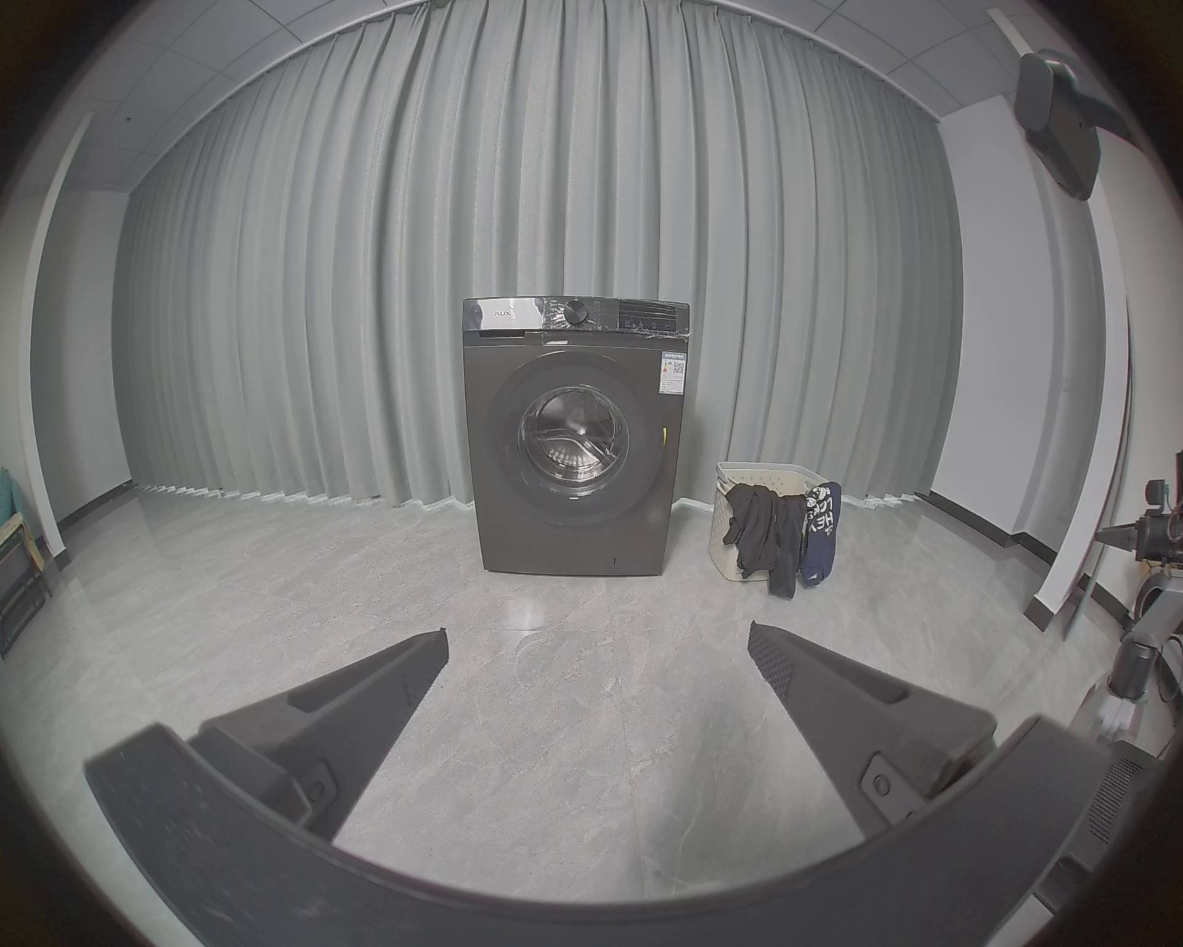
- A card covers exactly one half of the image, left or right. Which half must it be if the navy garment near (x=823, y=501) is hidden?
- Right.
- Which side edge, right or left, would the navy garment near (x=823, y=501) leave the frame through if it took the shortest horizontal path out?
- Right.
